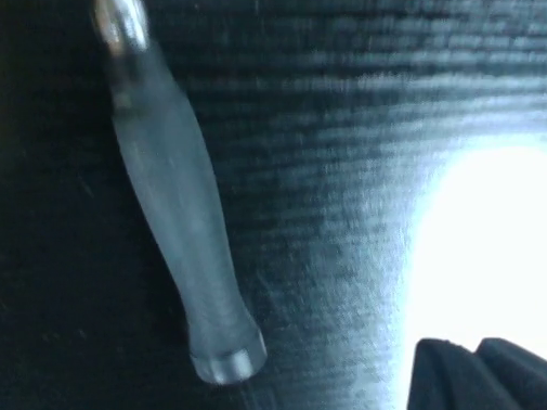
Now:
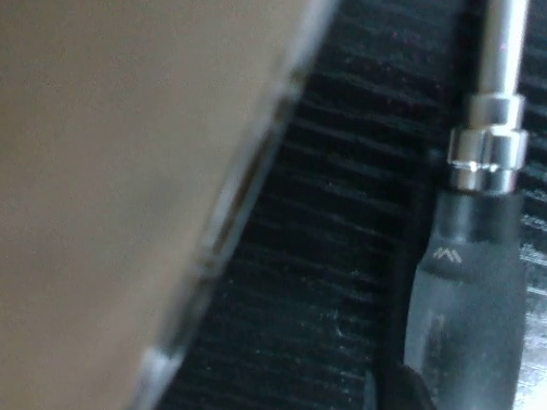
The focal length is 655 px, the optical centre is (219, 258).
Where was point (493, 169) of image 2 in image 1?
[131, 28]
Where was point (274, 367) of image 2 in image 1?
[63, 227]
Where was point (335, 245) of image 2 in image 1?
[64, 122]
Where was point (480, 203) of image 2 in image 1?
[132, 54]
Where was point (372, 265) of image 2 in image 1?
[96, 127]
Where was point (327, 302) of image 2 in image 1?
[79, 166]
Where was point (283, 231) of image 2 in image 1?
[22, 125]
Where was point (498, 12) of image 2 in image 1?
out of view
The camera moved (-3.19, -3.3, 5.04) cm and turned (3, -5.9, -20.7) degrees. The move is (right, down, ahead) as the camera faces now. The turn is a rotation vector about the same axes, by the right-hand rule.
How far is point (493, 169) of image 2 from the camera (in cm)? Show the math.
In image 1: (131, 28)
Lens distortion: small
Corrected for the turn = (131, 28) rotated by (-3, 5.9, 20.7) degrees = (277, 62)
Shift in x = 277 − 493 = -216 px
Pixels from centre = 277 − 219 = 58 px
Depth = (focal length × move right − pixels from centre × move ahead) ÷ shift = (655 × (-3.19) − 58 × 5.04) ÷ (-216) = (-2089.45 − 292.32) ÷ (-216) = -2381.77 ÷ (-216) = 11.0 cm
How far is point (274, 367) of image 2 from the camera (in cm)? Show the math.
In image 1: (63, 227)
Lens distortion: small
Corrected for the turn = (63, 227) rotated by (-3, 5.9, 20.7) degrees = (146, 221)
Shift in y = 221 − 367 = -146 px
Pixels from centre = 221 − 258 = -37 px
Depth = (focal length × move down − pixels from centre × move ahead) ÷ shift = (655 × (-3.3) − (-37) × 5.04) ÷ (-146) = (-2161.5 − (-186.48)) ÷ (-146) = -1975.02 ÷ (-146) = 13.5 cm
